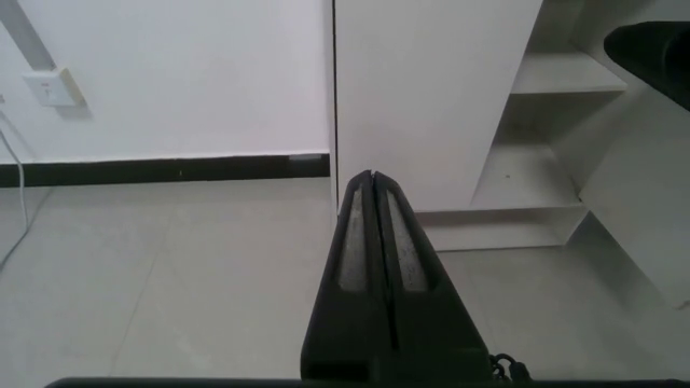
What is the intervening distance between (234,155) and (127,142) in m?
0.197

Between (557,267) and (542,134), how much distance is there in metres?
0.241

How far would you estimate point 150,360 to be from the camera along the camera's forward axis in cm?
47.7

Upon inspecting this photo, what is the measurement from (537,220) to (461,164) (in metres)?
0.269

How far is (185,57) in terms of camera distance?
567mm

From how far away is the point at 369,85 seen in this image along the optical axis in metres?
0.387

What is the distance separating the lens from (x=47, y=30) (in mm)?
528

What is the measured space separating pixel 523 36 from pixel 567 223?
375mm

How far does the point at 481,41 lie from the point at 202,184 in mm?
573

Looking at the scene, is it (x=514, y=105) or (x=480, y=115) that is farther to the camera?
(x=514, y=105)

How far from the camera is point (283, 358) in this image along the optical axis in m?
0.481

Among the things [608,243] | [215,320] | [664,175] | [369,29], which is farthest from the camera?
[608,243]

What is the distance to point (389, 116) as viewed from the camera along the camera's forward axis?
41.6 centimetres

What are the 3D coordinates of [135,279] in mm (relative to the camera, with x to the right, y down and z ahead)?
(-338, 131, 564)

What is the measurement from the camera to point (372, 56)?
0.366 metres

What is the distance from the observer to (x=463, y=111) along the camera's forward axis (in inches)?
16.35

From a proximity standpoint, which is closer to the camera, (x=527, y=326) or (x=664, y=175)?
(x=664, y=175)

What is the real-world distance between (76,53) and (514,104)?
76.9 cm

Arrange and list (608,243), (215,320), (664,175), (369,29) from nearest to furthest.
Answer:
(369,29), (664,175), (215,320), (608,243)

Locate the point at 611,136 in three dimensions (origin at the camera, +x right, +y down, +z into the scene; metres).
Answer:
(0.372, -0.087, 0.476)

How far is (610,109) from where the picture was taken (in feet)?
1.560

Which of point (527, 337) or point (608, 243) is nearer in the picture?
point (527, 337)

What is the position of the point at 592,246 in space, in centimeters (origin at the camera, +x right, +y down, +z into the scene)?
(45.6, 8.6, 63.1)
